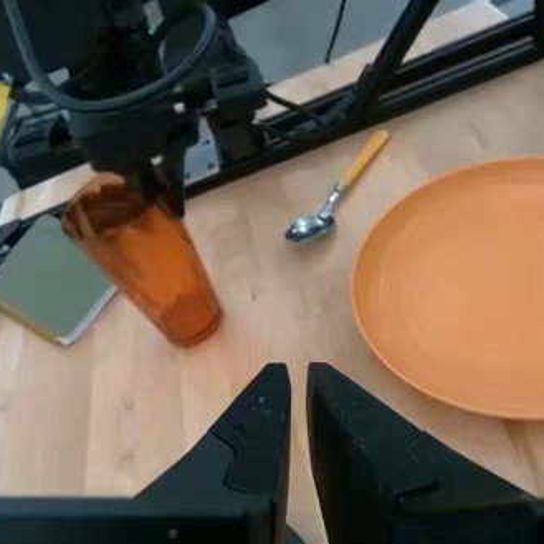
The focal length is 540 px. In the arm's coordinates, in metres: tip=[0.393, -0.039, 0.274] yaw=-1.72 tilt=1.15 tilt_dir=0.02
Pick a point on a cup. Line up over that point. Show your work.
Cup: pixel (151, 265)
Going straight down, the gripper lands: below the image
Gap right in the image ≈ -0.148 m
Gap up in the image ≈ 0.250 m
Image right, in the arm's axes = (cos(yaw), sin(yaw)) = (cos(-1.72), sin(-1.72)) = (-0.149, -0.989)
Image up, in the arm's axes = (-sin(yaw), cos(yaw)) = (0.989, -0.149)
Move = gap right × image right + gap up × image up = -0.148 × (-0.149, -0.989) + 0.250 × (0.989, -0.149) = (0.269, 0.109) m
New position = tip + move = (0.393, -0.039) + (0.269, 0.109) = (0.662, 0.070) m
Distance to move = √(0.269² + 0.109²) = 0.290 m
Lined up already (within 0.02 m)? 0.290 ≥ 0.02, so no
